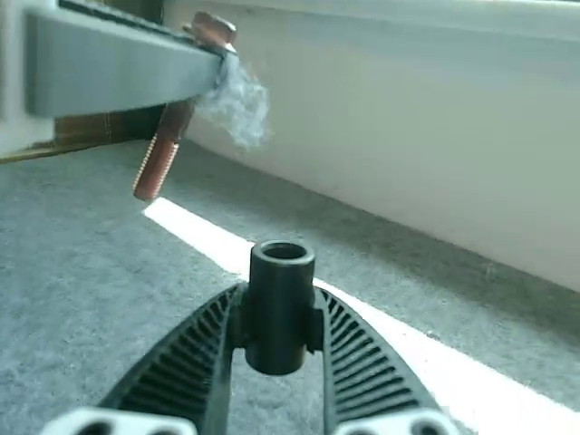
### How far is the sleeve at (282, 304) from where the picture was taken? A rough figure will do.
about 114 mm

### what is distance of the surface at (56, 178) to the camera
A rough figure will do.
about 565 mm

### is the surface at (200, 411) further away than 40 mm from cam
yes

